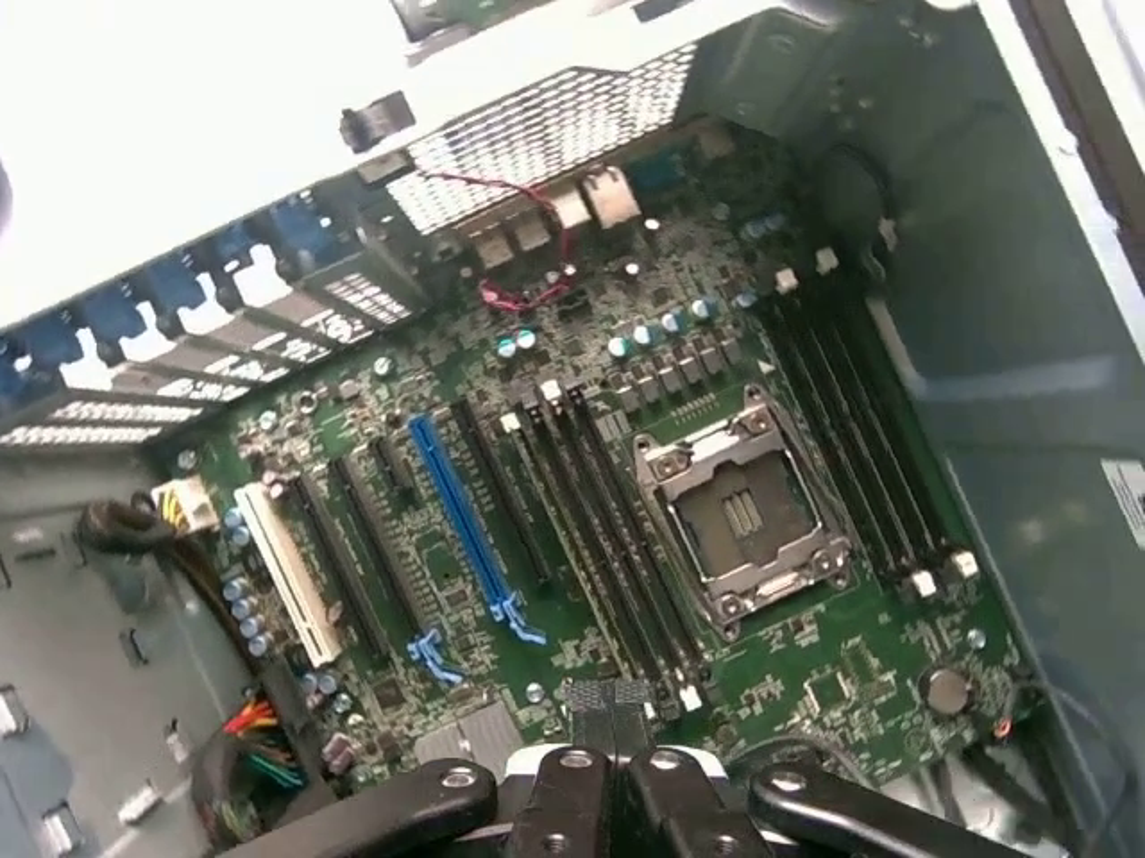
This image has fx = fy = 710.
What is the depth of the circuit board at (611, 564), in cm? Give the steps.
True size ≈ 30.7 cm
Endpoints: (337, 731), (899, 389)
Apparent size = √((899 − 337)² + (731 − 389)²) = 658 px
Depth = focal length × true size ÷ apparent size = 710 × 30.7 ÷ 658 = 33.1 cm
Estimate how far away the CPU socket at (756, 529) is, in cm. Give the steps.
True size ≈ 8.5 cm
Endpoints: (708, 427), (788, 595)
Apparent size = √((788 − 708)² + (595 − 427)²) = 186 px
Depth = focal length × true size ÷ apparent size = 710 × 8.5 ÷ 186 = 32.4 cm
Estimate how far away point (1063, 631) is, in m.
0.290
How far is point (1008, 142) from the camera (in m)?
0.196
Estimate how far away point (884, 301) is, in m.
0.315
